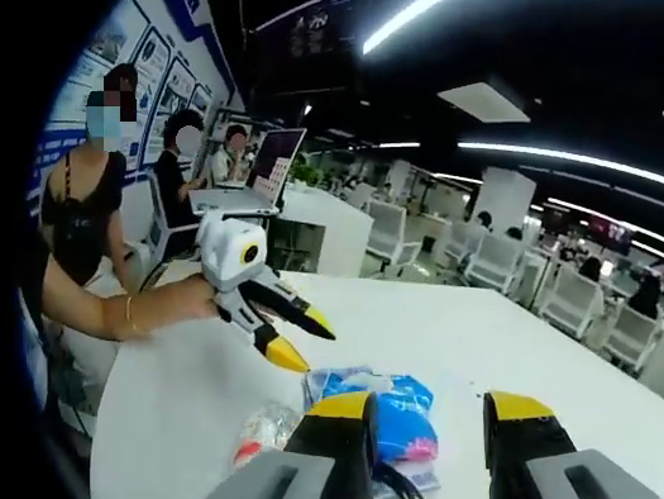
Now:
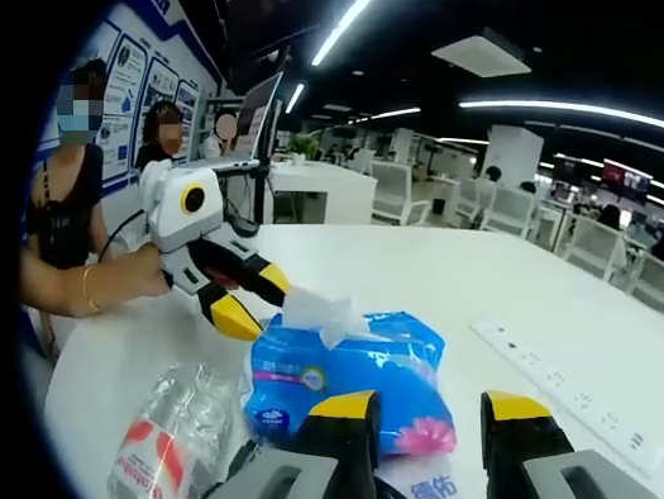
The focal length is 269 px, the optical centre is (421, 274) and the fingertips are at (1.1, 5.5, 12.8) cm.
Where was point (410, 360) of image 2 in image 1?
[414, 406]
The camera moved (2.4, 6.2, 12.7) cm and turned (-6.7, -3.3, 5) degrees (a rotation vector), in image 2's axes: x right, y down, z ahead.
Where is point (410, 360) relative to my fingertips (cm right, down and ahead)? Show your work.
In image 1: (414, 406)
Lens distortion: too large to triangulate
Depth by eye ≈ 14.6 cm
Right of the camera = (x - centre x) · depth / focal length = (410 - 421) · 14.6 / 269 = -0.6 cm
Down from the camera = (y - centre y) · depth / focal length = (360 - 274) · 14.6 / 269 = 4.7 cm
From the fingertips = (right, down, depth) - fingertips = (-0.6, 4.7, 14.6) - (1.1, 5.5, 12.8) = (-1.7, -0.8, 1.8) cm
Between the fingers? no
